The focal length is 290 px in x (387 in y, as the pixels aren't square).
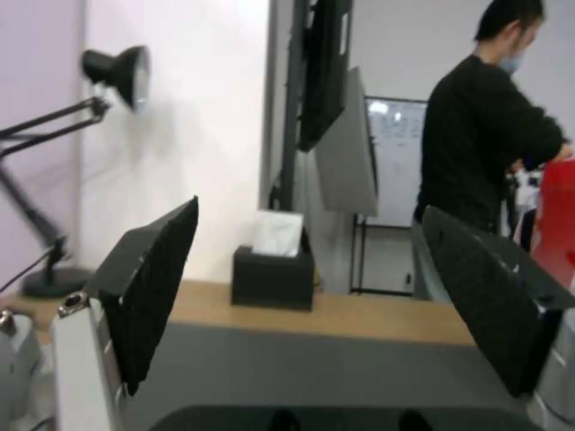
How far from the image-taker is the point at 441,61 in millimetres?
2929

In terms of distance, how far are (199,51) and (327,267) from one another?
8.284ft

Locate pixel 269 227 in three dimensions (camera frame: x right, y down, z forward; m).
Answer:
(-0.047, 0.015, 0.755)

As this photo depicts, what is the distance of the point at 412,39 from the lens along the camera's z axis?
2941 millimetres

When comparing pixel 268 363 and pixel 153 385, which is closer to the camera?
pixel 153 385

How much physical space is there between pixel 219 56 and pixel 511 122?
3.604ft

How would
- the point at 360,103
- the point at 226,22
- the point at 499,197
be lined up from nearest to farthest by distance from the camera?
the point at 226,22, the point at 499,197, the point at 360,103

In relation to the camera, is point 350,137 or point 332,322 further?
point 350,137

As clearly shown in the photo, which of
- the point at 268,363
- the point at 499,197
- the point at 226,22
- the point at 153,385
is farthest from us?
the point at 499,197

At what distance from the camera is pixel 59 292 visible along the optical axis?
2.009ft

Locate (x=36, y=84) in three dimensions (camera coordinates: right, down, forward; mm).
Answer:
(-668, -271, 764)

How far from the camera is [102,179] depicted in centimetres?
82.4

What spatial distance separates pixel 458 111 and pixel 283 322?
106.9 centimetres

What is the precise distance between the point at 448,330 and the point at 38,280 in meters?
0.91

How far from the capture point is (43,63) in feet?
2.50

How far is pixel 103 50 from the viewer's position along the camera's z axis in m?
0.80

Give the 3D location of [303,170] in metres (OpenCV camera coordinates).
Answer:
(0.166, -0.379, 3.038)

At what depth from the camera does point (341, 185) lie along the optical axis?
2011 millimetres

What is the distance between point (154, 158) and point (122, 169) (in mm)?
96

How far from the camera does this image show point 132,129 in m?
0.82

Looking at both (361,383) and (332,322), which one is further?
(332,322)

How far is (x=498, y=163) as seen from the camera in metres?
1.20

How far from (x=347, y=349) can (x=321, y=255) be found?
102.09 inches
